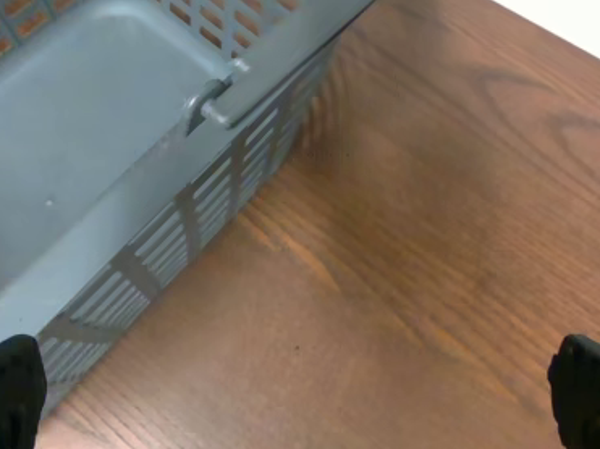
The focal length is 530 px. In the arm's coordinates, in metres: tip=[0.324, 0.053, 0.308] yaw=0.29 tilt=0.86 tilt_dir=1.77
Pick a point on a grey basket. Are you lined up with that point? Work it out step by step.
Grey basket: at (107, 138)
Spot straight below the gripper: (241, 395)
Offset right in the image ≈ -0.120 m
Offset up in the image ≈ 0.193 m
Image right, in the arm's axes = (cos(yaw), sin(yaw)) = (cos(0.29), sin(0.29)) = (0.958, 0.286)
Image up, in the arm's axes = (-sin(yaw), cos(yaw)) = (-0.286, 0.958)
Move = offset right × image right + offset up × image up = -0.120 × (0.958, 0.286) + 0.193 × (-0.286, 0.958) = (-0.170, 0.151) m
Goal = tip + move = (0.324, 0.053) + (-0.170, 0.151) = (0.154, 0.204) m
Distance to move = √((-0.170)² + 0.151²) = 0.227 m
Lined up (within 0.02 m)? 0.227 ≥ 0.02, so no
